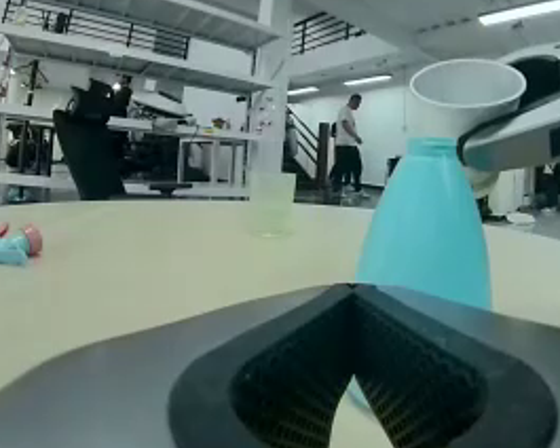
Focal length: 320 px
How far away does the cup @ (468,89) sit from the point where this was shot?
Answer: 19.6cm
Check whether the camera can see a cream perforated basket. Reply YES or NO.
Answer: NO
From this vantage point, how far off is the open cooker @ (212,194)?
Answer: open cooker not visible
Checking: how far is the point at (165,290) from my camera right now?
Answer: 29.8cm
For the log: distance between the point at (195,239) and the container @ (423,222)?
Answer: 38.2cm
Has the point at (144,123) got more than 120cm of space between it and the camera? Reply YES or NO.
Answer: YES
